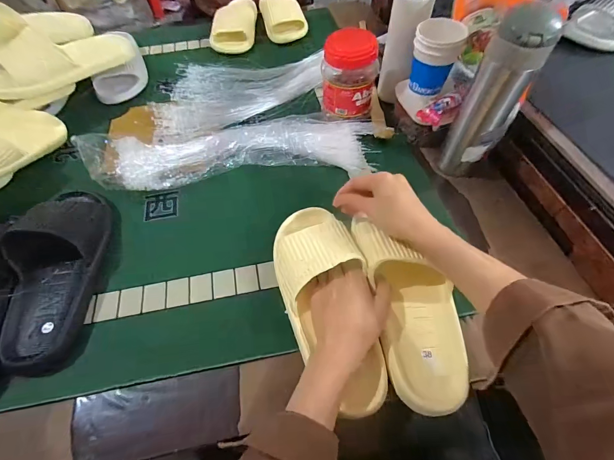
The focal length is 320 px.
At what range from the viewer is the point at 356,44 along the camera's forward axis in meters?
0.51

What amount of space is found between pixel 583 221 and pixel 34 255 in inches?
27.97

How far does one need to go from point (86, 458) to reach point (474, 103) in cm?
62.6

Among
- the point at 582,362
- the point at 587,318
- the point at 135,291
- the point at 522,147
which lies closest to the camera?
the point at 582,362

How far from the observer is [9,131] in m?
0.51

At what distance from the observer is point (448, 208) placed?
49.1 centimetres

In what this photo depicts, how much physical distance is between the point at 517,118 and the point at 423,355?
14.77 inches

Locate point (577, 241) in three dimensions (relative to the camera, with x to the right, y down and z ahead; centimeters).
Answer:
(35.5, 1.5, 43.1)

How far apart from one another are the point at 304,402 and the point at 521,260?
0.33 m

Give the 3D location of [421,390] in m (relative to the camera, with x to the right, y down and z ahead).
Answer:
(0.120, 0.168, 0.341)

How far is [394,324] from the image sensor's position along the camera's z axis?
1.207 ft

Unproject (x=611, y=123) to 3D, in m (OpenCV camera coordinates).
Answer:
(0.579, -0.204, 0.622)

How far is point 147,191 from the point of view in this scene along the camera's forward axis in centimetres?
51.4

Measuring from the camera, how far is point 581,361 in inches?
9.06

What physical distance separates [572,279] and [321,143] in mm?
393

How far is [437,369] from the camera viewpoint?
35.0 centimetres

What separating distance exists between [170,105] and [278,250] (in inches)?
15.50

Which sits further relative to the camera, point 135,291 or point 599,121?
point 599,121

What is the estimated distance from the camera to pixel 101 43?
649mm

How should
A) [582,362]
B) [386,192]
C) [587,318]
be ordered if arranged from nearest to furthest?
[582,362]
[587,318]
[386,192]

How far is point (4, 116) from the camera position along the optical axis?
509mm

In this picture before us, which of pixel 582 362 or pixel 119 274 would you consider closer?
pixel 582 362

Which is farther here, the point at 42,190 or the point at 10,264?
the point at 42,190
